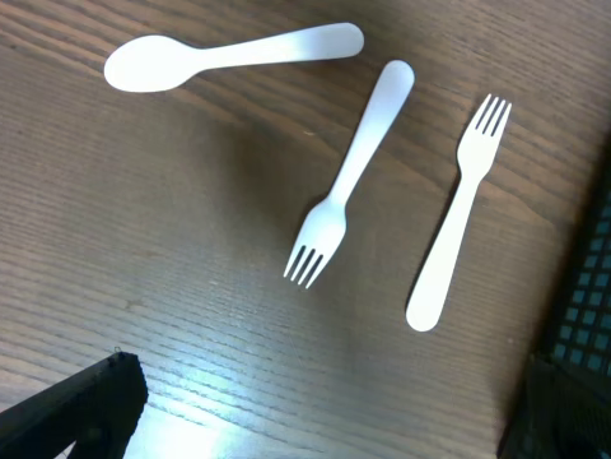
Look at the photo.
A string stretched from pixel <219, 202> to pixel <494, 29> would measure 22.5 cm.
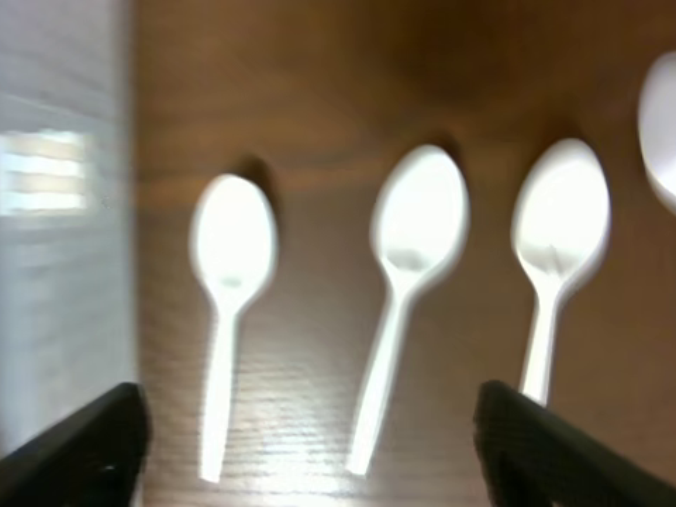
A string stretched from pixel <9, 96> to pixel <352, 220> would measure 19.8 cm.
